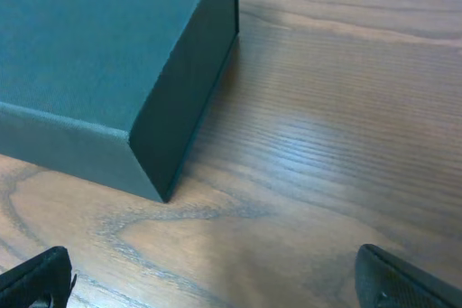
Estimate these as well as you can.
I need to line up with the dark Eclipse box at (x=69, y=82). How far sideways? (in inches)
2.9 in left

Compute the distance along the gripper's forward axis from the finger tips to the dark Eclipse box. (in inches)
3.3 in

